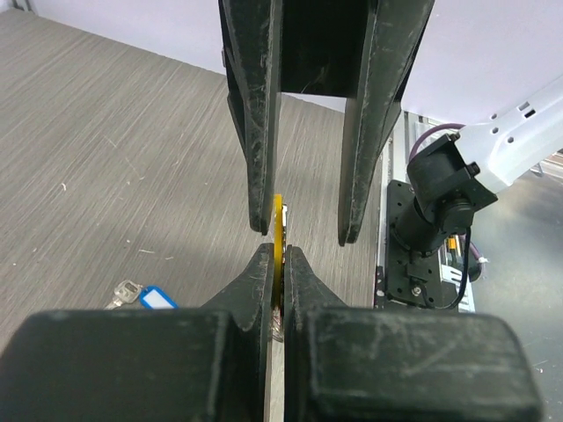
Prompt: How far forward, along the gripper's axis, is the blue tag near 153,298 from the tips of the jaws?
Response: Counting only the direction the gripper points, the blue tag near 153,298 is ahead of the jaw tips by 0.073 m.

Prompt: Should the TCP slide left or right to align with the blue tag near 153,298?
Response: For alignment with the blue tag near 153,298, the direction of travel is left.

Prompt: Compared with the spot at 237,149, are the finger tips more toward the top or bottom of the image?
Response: The finger tips are closer to the bottom edge than the spot at 237,149.

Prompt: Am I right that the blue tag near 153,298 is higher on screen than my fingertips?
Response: No.

